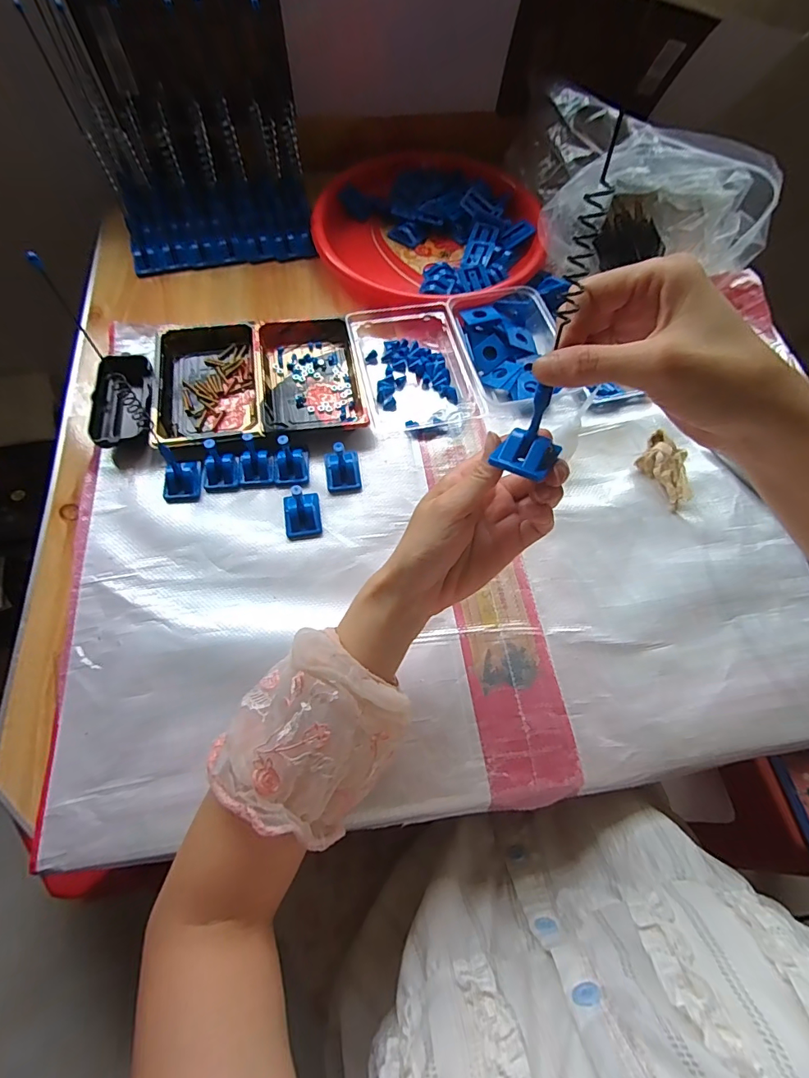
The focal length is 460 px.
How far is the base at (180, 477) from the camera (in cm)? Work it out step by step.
Edges: (167, 446), (167, 503)
Actual span ≈ 5.4 cm
Span in pixels = 503 - 446 = 57 px
Distance = focal length * actual span / span in pixels = 460 * 5.4 / 57 = 43.6 cm
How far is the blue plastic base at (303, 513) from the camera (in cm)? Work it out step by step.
Edges: (297, 485), (297, 541)
Actual span ≈ 5.1 cm
Span in pixels = 541 - 485 = 56 px
Distance = focal length * actual span / span in pixels = 460 * 5.1 / 56 = 41.9 cm
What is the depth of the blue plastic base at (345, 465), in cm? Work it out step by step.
Edges: (340, 442), (340, 494)
Actual span ≈ 5.1 cm
Span in pixels = 494 - 442 = 52 px
Distance = focal length * actual span / span in pixels = 460 * 5.1 / 52 = 45.1 cm
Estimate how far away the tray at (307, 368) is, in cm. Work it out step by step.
Edges: (312, 320), (312, 430)
Actual span ≈ 12.1 cm
Span in pixels = 430 - 320 = 110 px
Distance = focal length * actual span / span in pixels = 460 * 12.1 / 110 = 50.6 cm
